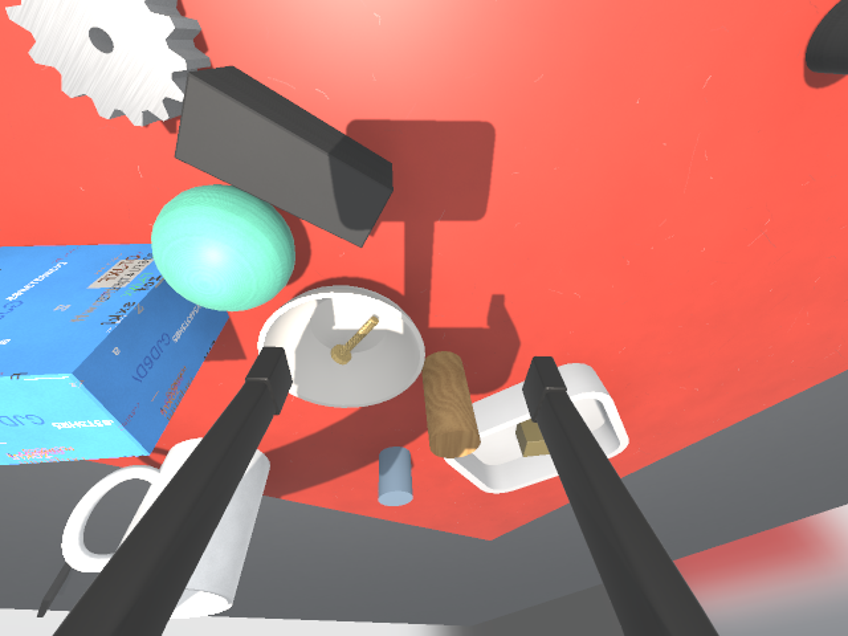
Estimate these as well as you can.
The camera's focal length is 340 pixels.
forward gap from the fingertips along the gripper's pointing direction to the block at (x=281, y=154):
4 centimetres
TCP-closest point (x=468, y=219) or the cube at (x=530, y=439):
point (x=468, y=219)
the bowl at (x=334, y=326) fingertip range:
10 centimetres
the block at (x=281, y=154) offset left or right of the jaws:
5 centimetres to the left
